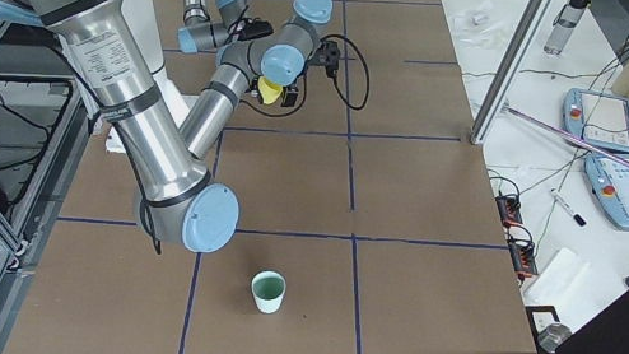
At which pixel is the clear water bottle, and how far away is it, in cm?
(569, 15), 181.0 cm
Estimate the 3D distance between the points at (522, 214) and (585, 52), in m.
0.996
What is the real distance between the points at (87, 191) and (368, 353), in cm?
87.7
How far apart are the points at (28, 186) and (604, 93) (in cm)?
248.0
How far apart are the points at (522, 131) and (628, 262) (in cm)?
55.9
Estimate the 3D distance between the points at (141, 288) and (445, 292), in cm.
74.1
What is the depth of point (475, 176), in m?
1.365
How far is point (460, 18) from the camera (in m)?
2.018
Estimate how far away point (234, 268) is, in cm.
118.5
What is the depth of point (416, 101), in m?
1.564
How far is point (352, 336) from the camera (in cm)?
108.0
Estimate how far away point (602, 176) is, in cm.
147.5
